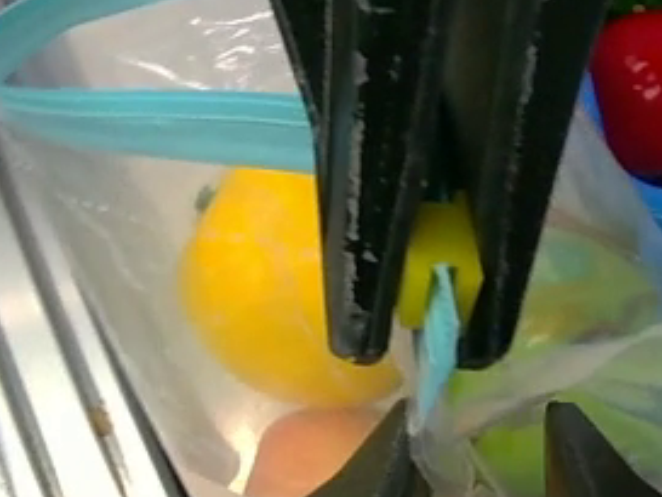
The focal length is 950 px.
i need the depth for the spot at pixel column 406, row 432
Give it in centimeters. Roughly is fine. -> Approximately 13 cm.
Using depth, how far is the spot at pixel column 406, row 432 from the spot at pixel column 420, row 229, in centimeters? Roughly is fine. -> Approximately 4 cm.
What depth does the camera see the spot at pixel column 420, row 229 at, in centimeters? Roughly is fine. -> Approximately 10 cm.
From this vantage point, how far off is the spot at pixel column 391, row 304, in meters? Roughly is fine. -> Approximately 0.10 m.
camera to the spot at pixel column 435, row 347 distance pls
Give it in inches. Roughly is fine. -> Approximately 4 in.
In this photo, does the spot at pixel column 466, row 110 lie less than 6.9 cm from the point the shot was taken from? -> No.
